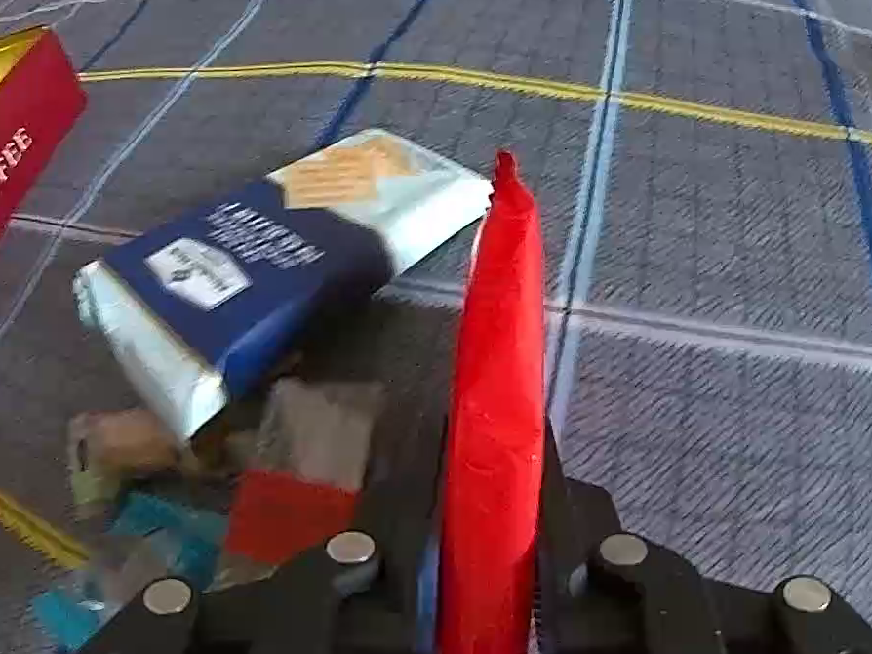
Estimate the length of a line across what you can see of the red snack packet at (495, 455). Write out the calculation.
Real span ≈ 1.4 cm
Edges: (446, 452), (542, 459)
Apparent span = √((542 − 446)² + (459 − 452)²) = 96 px
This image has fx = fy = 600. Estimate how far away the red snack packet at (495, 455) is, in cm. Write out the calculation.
Depth = focal length × real span / apparent span = 600 × 1.4 / 96 = 8.8 cm
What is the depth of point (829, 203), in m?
0.190
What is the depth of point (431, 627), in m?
0.070
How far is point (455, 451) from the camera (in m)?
0.089
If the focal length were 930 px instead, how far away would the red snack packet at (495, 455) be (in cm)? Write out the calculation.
Depth = focal length × real span / apparent span = 930 × 1.4 / 96 = 13.6 cm
